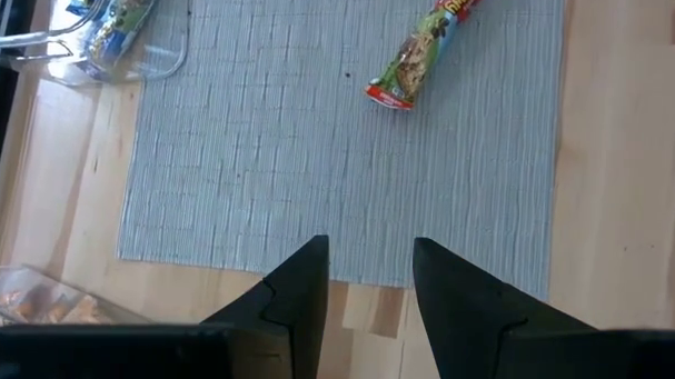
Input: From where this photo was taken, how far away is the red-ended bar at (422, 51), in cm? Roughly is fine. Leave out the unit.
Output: 28
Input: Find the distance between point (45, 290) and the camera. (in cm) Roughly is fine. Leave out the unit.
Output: 33
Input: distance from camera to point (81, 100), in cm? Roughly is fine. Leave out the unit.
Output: 35
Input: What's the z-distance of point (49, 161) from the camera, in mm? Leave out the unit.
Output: 345
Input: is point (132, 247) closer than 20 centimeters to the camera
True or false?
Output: False
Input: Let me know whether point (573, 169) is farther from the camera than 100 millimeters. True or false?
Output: True
